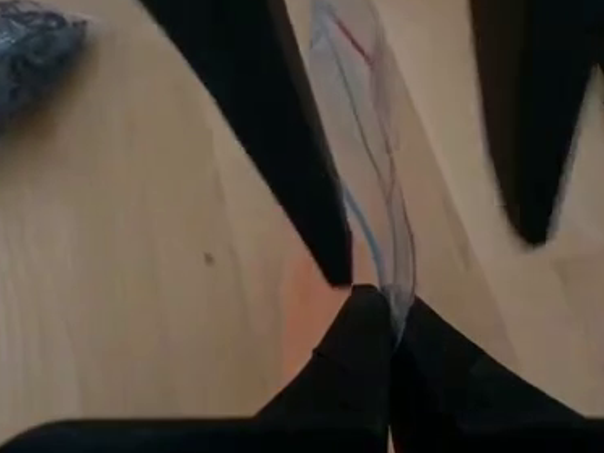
<question>Find the distance between the spot at column 196, row 10 and the camera. A rough figure will do.</question>
<answer>about 67 millimeters</answer>
<question>Okay, the spot at column 535, row 2 versus the spot at column 141, row 15: which one's closer to the camera?</question>
<answer>the spot at column 535, row 2</answer>
<question>Not the pixel distance, the real one: how far is the spot at column 219, row 152 from the spot at column 323, row 207? A rough figure will do.</question>
<answer>about 247 millimeters</answer>
<question>I want to know how far the spot at column 569, row 246 is from the camera. A rough figure will do.</question>
<answer>about 297 millimeters</answer>
<question>Find the distance between the spot at column 225, row 157 and the camera. A rough figure will do.</question>
<answer>about 317 millimeters</answer>
<question>Would you say the spot at column 219, row 152 lies more than 800 millimeters from where the camera is?</question>
<answer>nope</answer>
